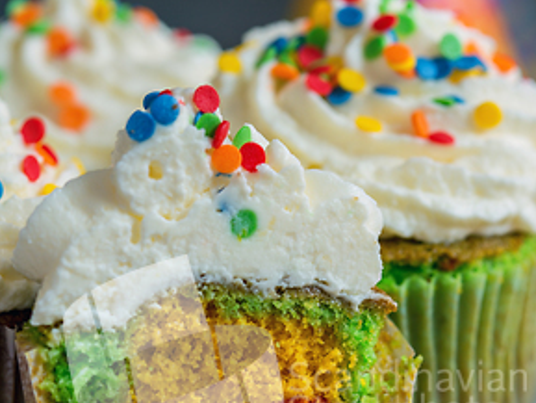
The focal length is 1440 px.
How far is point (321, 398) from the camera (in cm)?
25.3
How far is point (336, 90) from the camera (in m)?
0.304
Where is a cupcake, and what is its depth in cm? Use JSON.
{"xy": [427, 188], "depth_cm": 28.9}
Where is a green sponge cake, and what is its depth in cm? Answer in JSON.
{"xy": [208, 325], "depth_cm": 24.6}
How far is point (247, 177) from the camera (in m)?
0.242
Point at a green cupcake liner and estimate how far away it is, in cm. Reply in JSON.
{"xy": [468, 351], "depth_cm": 30.3}
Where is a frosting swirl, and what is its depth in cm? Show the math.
Pixel: (201, 212)
Edge pixels: (30, 220), (379, 212)
Span in the image = sqrt((379 - 30)**2 + (220 - 212)**2) = 349 px
True span ~ 5.9 cm
Distance from the camera = focal length * true span / span in the image = 1440 * 5.9 / 349 = 24.3 cm
